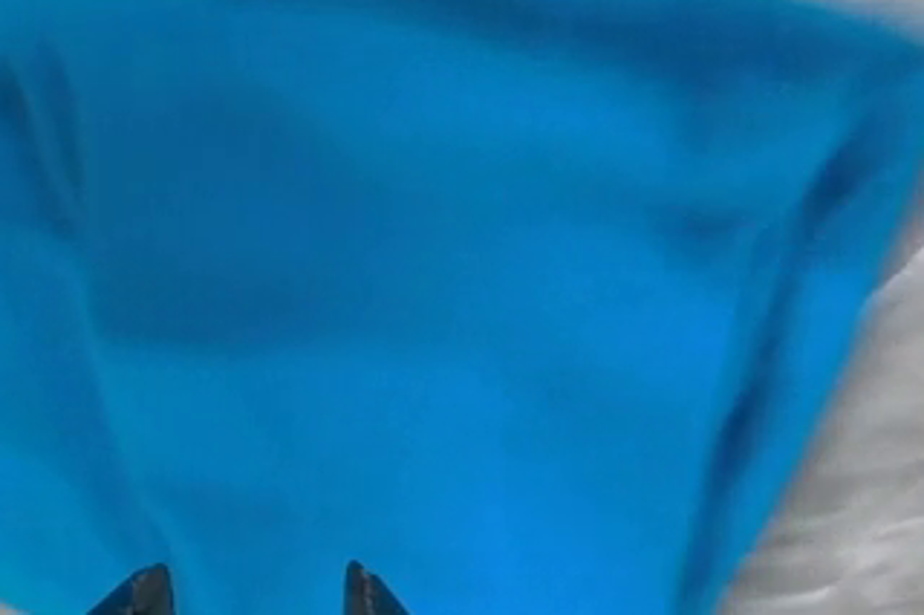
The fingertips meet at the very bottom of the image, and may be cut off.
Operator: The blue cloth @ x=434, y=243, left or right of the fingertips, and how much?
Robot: right 1.2 inches
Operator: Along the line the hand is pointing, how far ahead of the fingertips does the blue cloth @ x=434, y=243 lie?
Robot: 3.3 inches
